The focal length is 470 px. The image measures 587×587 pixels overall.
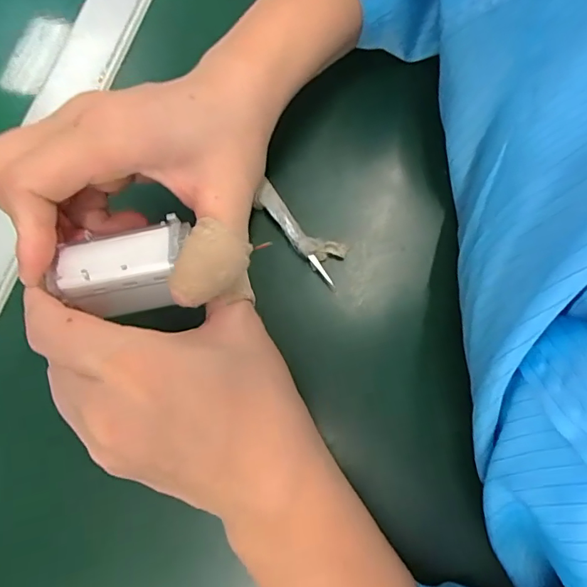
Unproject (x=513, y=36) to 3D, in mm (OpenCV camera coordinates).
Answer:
(95, -110, 202)

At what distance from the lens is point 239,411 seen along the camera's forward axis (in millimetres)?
167

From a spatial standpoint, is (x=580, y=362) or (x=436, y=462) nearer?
(x=580, y=362)

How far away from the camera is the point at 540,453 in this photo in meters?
0.152

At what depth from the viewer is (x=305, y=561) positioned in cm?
16.4

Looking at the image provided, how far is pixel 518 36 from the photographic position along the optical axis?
0.200m

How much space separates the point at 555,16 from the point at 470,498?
8.61 inches

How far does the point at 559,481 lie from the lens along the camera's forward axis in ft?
0.480

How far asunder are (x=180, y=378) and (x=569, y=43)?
0.191 meters

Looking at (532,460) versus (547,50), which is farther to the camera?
(547,50)

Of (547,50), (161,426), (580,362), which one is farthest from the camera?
(547,50)

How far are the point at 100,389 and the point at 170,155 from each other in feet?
0.290

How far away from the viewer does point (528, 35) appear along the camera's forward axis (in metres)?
0.197

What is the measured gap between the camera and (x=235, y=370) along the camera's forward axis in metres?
0.170

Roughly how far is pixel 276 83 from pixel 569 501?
19.7cm

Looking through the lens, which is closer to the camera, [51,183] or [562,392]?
[562,392]

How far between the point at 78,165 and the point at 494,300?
160 millimetres

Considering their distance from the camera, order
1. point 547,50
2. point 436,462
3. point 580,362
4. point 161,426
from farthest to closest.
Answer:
1. point 436,462
2. point 547,50
3. point 161,426
4. point 580,362

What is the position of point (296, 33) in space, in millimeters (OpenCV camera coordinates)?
(1, -120, 216)

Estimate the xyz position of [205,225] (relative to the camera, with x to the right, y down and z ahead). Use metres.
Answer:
(-0.032, -0.025, 0.173)

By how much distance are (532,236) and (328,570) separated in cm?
13.5

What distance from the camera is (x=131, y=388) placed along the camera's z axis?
0.157 m

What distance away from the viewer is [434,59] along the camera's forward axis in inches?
11.24
